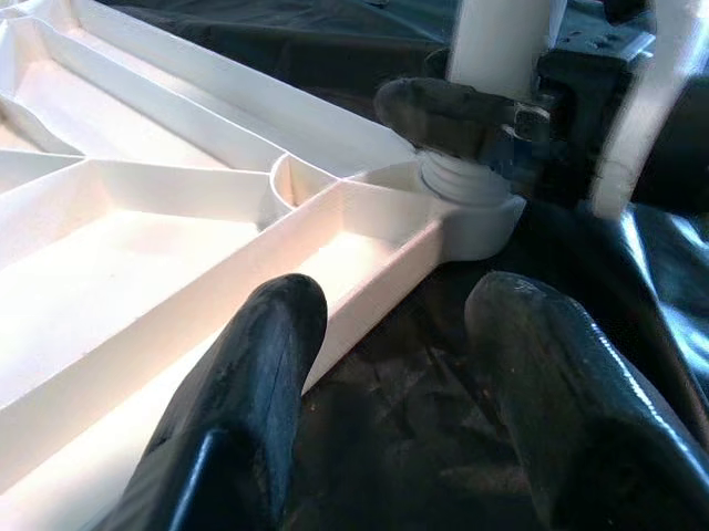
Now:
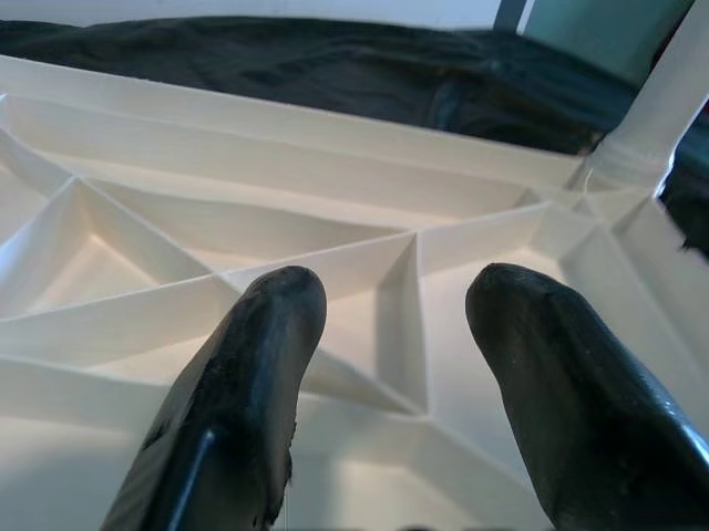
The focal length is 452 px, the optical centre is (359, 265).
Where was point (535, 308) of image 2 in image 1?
on the gripper
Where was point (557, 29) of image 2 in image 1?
out of view
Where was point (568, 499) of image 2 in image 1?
on the gripper
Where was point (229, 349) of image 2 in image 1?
on the gripper
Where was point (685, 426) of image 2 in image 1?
on the gripper
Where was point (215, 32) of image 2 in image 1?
out of view
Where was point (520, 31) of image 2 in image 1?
out of view
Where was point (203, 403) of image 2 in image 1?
on the gripper
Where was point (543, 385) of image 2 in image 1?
on the gripper
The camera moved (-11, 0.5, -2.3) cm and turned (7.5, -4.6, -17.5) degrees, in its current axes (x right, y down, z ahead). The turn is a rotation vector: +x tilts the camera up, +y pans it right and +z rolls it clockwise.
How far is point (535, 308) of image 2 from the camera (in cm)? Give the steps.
Same point in image 1: it moves with the camera, so can't triangulate
Depth: about 7.5 cm
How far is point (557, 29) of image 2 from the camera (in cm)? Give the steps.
Same point in image 1: out of view, so can't triangulate
Depth: about 82.0 cm
